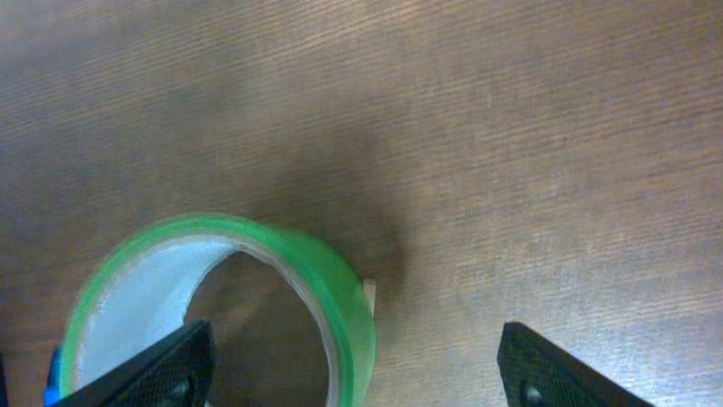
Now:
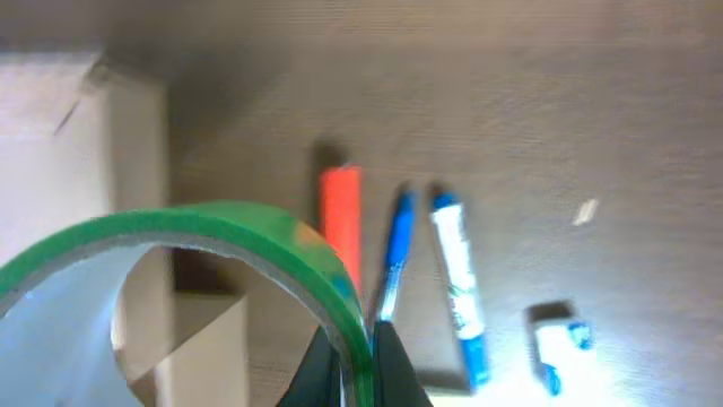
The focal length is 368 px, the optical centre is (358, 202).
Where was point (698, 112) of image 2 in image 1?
[454, 102]
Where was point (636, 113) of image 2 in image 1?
[366, 130]
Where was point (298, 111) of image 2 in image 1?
out of view
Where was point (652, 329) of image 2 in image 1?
out of view
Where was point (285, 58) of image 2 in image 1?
out of view
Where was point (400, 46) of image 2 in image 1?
[34, 139]
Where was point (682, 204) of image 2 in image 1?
[490, 248]
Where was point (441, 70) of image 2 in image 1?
[89, 154]
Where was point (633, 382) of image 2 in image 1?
out of view
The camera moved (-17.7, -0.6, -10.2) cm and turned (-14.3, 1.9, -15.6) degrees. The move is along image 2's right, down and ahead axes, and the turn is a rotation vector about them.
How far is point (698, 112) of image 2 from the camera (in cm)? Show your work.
In image 1: (454, 102)
Lens distortion: small
Corrected for the turn = (454, 102) rotated by (14.3, -1.9, 15.6) degrees = (488, 29)
Parallax in x = 488 - 698 = -210 px
Pixels from centre = 488 - 358 = 130 px
Depth = (focal length · move right - pixels from centre · move ahead) / parallax = (368 · (-17.7) - 130 · (-10.2)) / (-210) = (-6513.6 - (-1326)) / (-210) = -5187.6 / (-210) = 24.7 cm
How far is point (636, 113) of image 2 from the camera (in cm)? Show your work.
In image 1: (366, 130)
Lens distortion: small
Corrected for the turn = (366, 130) rotated by (14.3, -1.9, 15.6) degrees = (388, 33)
Parallax in x = 388 - 636 = -248 px
Pixels from centre = 388 - 358 = 30 px
Depth = (focal length · move right - pixels from centre · move ahead) / parallax = (368 · (-17.7) - 30 · (-10.2)) / (-248) = (-6513.6 - (-306)) / (-248) = -6207.6 / (-248) = 25.0 cm
